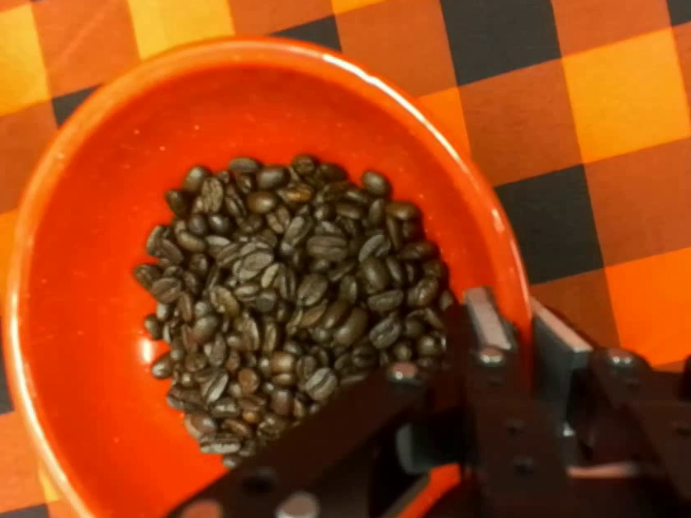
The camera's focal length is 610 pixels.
<question>What's the distance to the spot at x=688, y=435 from the camera position in cm? Round it.</question>
<answer>roughly 9 cm</answer>
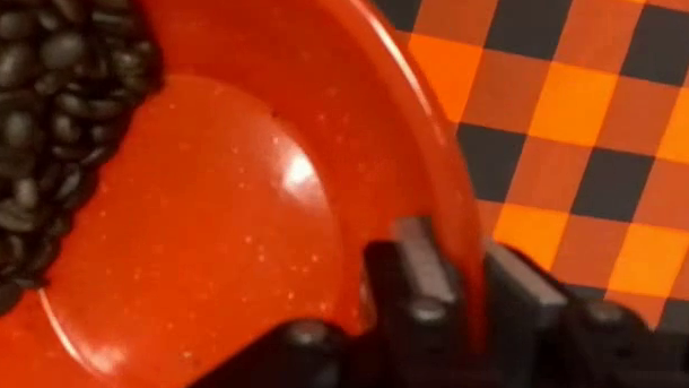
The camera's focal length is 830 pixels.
<question>What's the distance to the spot at x=169, y=234 from the camera position in cm? Round it.</question>
<answer>roughly 21 cm</answer>
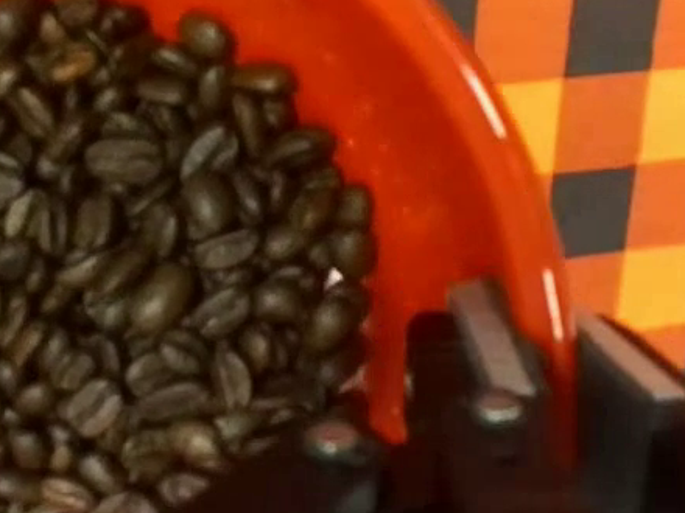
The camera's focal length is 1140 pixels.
<question>What's the distance to the spot at x=167, y=33 from the camera position in cm? Round it.</question>
<answer>roughly 21 cm</answer>
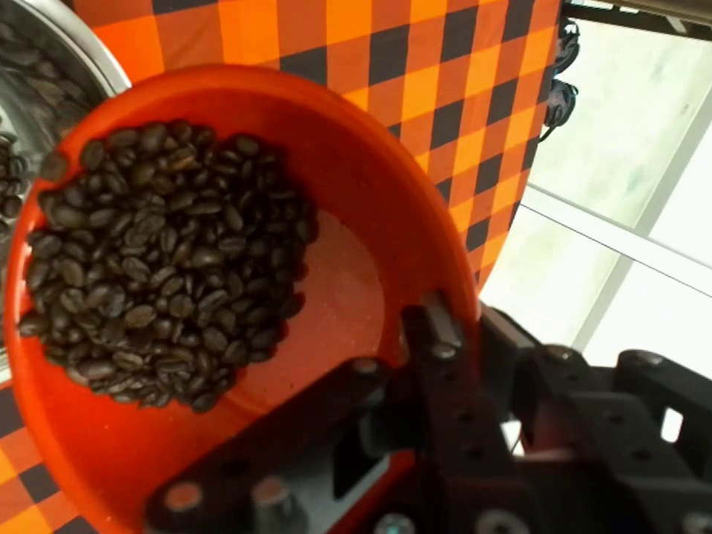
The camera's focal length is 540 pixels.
<question>What's the distance to the spot at x=536, y=196 from the camera position in cm? Round it.</question>
<answer>roughly 247 cm</answer>
